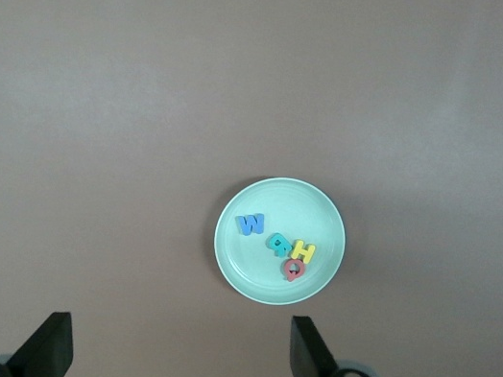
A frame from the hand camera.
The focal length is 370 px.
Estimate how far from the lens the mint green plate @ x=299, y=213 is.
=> Approximately 58.4cm
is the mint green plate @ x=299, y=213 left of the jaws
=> No
